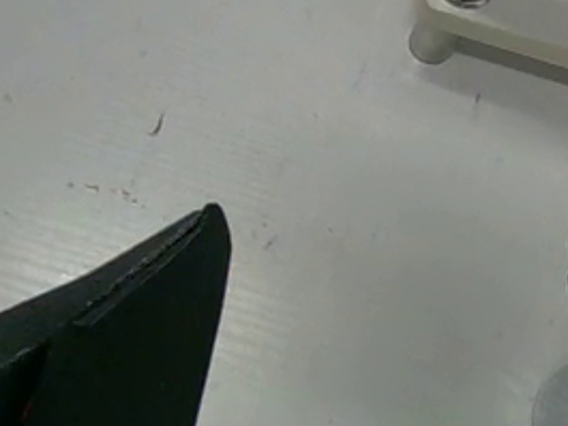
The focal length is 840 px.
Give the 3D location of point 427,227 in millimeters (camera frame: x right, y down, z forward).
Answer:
(73, 8, 422)

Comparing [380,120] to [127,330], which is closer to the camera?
[127,330]

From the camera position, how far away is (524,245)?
423mm

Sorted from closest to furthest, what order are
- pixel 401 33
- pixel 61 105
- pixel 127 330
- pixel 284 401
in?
pixel 127 330 < pixel 284 401 < pixel 61 105 < pixel 401 33

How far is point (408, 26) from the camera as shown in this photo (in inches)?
17.76

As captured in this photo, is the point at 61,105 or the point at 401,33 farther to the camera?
the point at 401,33

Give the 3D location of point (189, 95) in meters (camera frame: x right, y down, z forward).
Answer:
(-0.046, -0.059, 0.429)

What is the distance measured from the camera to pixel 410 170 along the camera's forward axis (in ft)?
1.407

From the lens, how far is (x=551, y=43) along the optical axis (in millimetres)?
384

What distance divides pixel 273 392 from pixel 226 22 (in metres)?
0.188

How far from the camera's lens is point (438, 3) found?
1.257ft

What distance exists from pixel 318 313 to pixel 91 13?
0.619ft

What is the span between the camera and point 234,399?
15.43 inches

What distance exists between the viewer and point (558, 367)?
0.407 metres

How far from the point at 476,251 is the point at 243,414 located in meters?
0.137

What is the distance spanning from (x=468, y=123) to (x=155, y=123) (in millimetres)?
160

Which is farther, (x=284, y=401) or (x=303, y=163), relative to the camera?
(x=303, y=163)

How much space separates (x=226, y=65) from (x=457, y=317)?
0.567 feet

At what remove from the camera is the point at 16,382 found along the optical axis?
84 millimetres

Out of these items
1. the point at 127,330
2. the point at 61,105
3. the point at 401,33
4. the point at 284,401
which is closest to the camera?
the point at 127,330

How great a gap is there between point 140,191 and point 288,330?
0.314ft

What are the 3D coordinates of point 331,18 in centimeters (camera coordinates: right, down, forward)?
(2.5, -10.5, 44.8)

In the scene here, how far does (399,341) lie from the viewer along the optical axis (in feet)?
1.328
